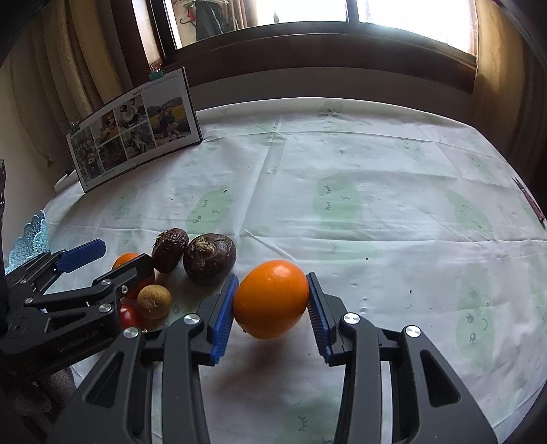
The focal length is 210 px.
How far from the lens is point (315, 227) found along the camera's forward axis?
6.54 inches

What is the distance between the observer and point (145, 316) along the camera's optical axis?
0.120 metres

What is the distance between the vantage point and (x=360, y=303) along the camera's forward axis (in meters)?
0.119

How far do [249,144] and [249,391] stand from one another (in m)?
0.278

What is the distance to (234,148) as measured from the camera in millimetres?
276

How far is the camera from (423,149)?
22.3cm

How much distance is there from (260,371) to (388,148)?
0.903 ft

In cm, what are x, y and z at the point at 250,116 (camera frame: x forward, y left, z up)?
(34.5, 3.9, 19.8)

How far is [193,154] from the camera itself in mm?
291

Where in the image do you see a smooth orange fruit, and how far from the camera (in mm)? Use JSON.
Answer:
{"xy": [270, 299], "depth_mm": 91}

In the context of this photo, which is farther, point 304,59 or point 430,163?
point 304,59

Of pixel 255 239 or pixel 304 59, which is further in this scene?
pixel 304 59

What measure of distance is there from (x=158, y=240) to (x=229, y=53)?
0.647 m

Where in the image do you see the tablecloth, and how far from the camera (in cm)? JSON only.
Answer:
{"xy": [375, 211], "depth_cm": 16.7}

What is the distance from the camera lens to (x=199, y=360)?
0.198 ft

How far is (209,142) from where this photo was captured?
1.004 ft

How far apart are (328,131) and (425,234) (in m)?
0.198

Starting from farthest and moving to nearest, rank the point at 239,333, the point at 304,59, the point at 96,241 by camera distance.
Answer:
the point at 304,59
the point at 96,241
the point at 239,333

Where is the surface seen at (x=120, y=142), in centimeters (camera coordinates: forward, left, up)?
(28.6, 27.5, 15.0)
